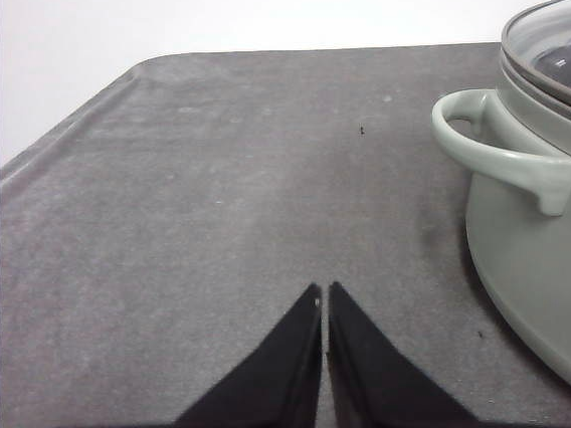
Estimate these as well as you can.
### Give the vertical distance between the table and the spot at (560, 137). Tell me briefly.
Measured up from the table, the spot at (560, 137) is at 5.1 inches.

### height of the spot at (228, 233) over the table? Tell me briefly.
Relative to the table, the height of the spot at (228, 233) is 0.0 inches.

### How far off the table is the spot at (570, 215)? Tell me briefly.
Relative to the table, the height of the spot at (570, 215) is 4.1 inches.

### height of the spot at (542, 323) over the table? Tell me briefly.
Relative to the table, the height of the spot at (542, 323) is 1.8 inches.

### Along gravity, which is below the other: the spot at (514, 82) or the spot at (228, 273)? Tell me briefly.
Of the spot at (514, 82) and the spot at (228, 273), the spot at (228, 273) is lower.

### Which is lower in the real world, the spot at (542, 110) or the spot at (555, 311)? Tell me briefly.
Of the spot at (542, 110) and the spot at (555, 311), the spot at (555, 311) is lower.

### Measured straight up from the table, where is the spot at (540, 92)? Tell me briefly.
Relative to the table, the height of the spot at (540, 92) is 5.5 inches.

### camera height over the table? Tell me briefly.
The lens's height over the table is 8.4 inches.

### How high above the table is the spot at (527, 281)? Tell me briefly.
Measured up from the table, the spot at (527, 281) is at 2.4 inches.

